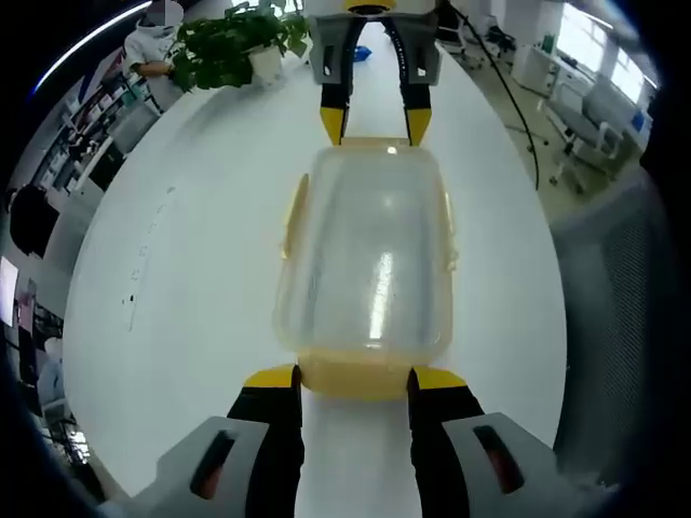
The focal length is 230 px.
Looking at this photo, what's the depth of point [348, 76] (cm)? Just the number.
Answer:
14.5
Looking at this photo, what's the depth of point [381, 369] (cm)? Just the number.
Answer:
10.8
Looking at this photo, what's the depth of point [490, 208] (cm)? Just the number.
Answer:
23.2
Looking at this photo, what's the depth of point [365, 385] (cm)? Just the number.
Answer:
10.7
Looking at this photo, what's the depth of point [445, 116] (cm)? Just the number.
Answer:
31.3
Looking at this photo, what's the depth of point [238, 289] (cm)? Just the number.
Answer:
22.2
